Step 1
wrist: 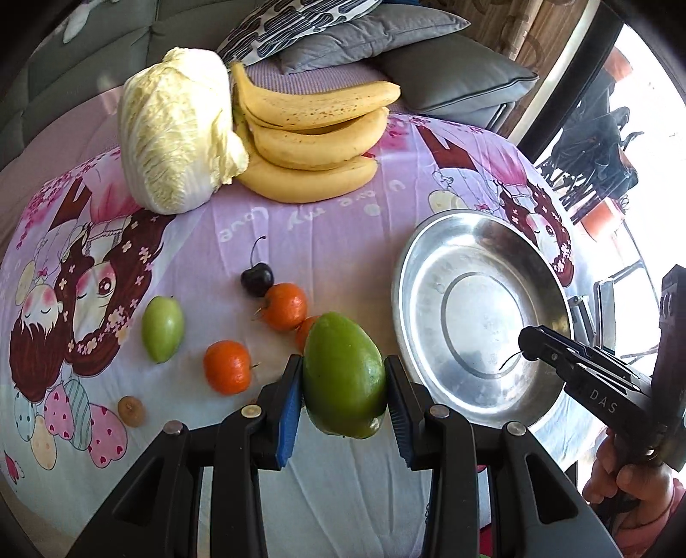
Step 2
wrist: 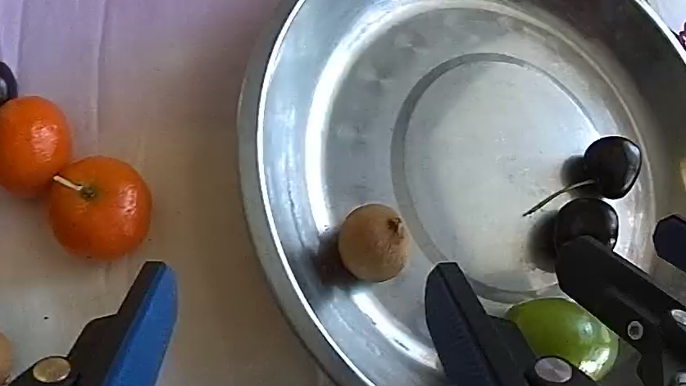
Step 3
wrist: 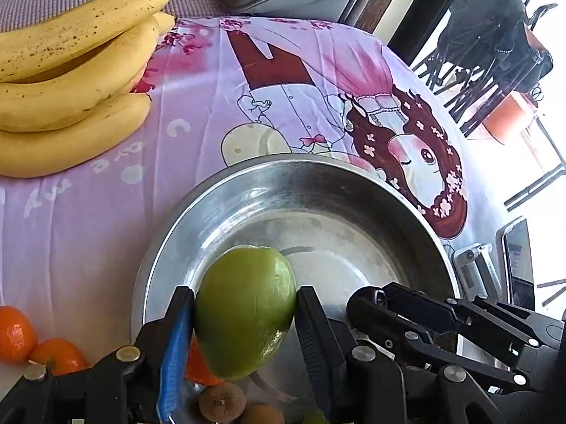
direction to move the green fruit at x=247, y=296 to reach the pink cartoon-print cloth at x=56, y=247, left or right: left
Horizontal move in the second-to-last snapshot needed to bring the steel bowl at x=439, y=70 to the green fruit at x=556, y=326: right.
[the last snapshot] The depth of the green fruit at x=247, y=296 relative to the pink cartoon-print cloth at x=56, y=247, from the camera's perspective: closer.
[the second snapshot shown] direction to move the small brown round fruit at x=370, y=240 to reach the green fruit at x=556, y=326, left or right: right
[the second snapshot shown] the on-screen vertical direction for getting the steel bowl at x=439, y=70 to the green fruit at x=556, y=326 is down
